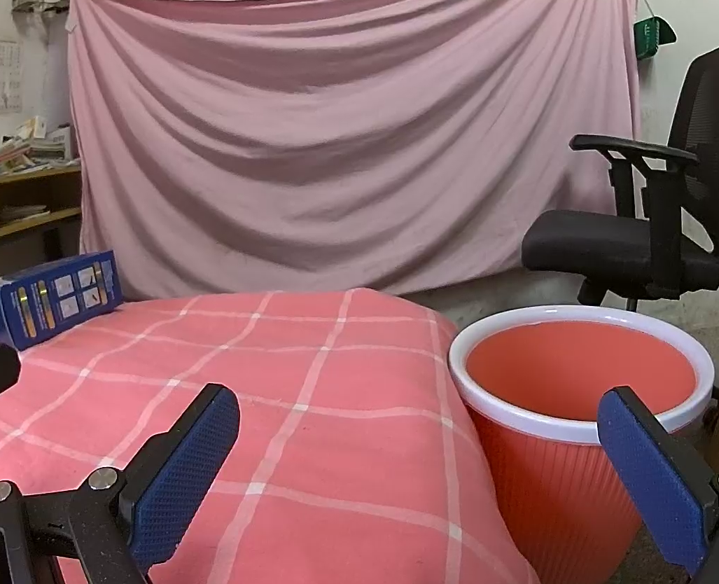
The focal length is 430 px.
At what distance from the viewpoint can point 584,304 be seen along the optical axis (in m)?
0.907

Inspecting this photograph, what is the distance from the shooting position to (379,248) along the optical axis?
124.3 centimetres

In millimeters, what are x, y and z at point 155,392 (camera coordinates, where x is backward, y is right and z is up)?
(-301, -159, -79)

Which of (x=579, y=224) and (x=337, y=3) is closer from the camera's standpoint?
(x=579, y=224)

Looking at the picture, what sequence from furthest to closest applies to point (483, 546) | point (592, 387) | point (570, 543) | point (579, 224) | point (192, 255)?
point (192, 255) > point (579, 224) > point (592, 387) > point (570, 543) > point (483, 546)

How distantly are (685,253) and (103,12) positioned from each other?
1.784 meters

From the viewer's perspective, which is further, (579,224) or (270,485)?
(579,224)

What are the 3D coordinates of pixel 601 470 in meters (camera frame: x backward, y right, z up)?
(-0.277, 0.183, -0.144)

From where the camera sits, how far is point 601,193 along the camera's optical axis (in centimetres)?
113.9

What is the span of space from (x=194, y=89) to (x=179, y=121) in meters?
0.108

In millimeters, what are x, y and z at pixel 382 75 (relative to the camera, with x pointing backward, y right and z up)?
(-1128, 54, 621)

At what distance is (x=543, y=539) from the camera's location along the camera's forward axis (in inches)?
13.20

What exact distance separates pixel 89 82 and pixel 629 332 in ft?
5.177

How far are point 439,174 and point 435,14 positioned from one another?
487 mm

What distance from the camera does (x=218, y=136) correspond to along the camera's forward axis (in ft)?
3.827

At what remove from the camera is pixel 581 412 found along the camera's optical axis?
0.497m

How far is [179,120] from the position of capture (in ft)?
3.788

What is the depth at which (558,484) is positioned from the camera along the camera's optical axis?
30.1 cm

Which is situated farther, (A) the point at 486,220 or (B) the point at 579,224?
(A) the point at 486,220

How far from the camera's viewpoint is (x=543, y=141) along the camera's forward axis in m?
1.126

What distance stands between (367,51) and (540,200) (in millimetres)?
677

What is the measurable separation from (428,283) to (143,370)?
102.6cm

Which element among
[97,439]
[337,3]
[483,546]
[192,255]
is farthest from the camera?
[192,255]
